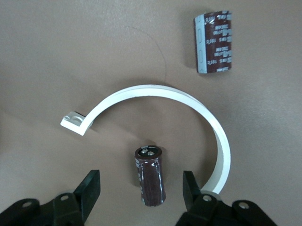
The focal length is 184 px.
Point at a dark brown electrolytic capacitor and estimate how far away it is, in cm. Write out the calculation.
Position in the image: (151, 175)
Edges: (147, 146), (152, 206)
Span in pixels = sqrt((152 - 147)^2 + (206 - 146)^2) = 60 px
Physical span: about 6.6 cm
Depth = focal length * physical span / span in pixels = 184 * 6.6 / 60 = 20.2 cm
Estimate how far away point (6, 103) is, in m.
0.203
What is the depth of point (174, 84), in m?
0.186
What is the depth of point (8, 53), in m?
0.186
